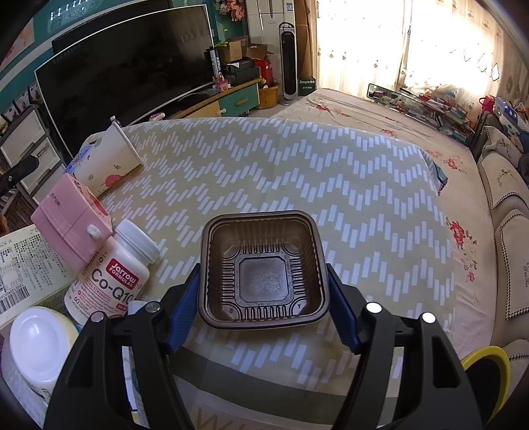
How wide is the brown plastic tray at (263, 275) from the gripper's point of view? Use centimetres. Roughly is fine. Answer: 6 cm
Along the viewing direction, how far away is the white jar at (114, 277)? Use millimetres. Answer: 100 mm
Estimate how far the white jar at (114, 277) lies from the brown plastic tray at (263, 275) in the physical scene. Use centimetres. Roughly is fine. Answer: 9 cm
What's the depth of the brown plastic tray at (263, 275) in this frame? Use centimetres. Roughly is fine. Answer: 11 cm
